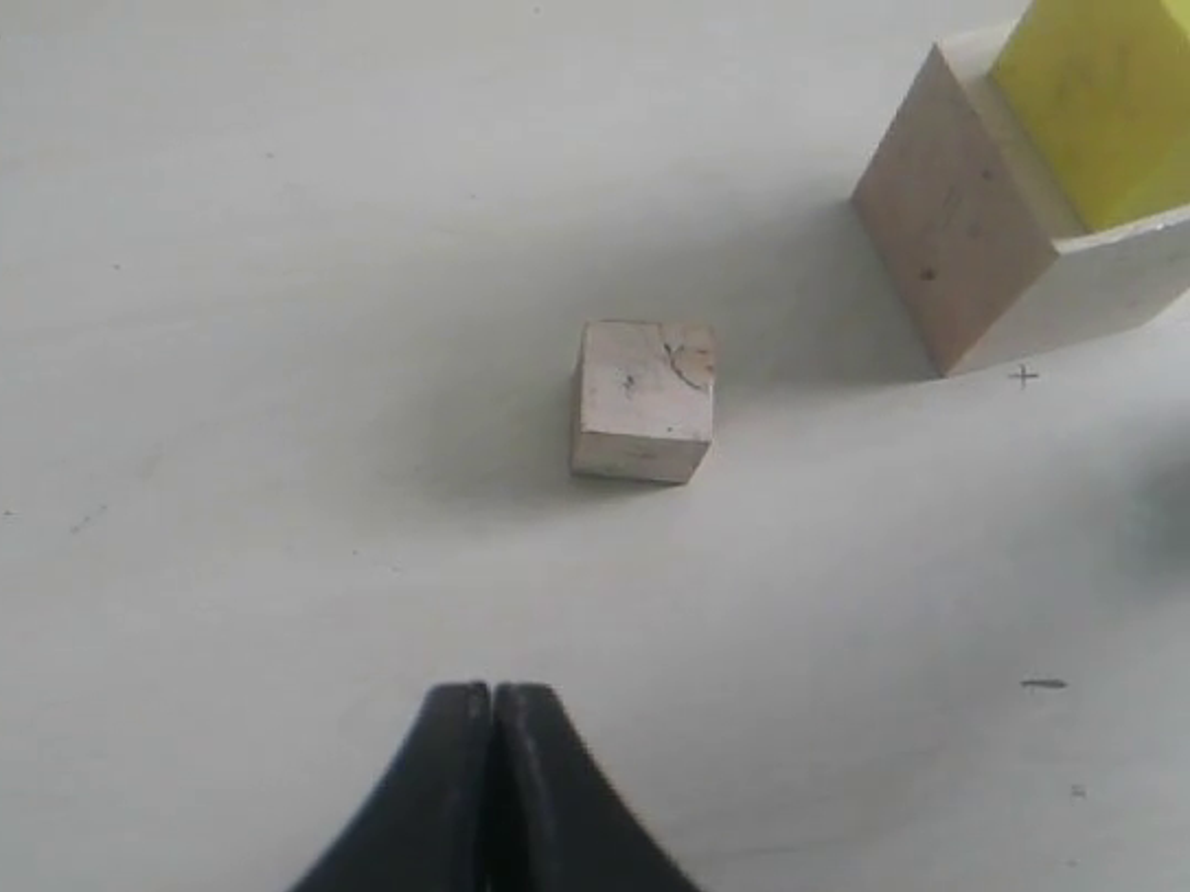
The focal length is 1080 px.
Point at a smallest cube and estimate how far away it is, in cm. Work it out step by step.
Position in the image: (641, 426)
Edges: (641, 477), (647, 322)
Apparent size = √((647 − 641)² + (477 − 322)²) = 155 px
Physical size ≈ 4.9 cm
Distance = focal length × physical size / apparent size = 1080 × 4.9 / 155 = 34.1 cm
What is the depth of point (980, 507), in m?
0.356
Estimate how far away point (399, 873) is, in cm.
7.9
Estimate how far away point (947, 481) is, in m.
0.359
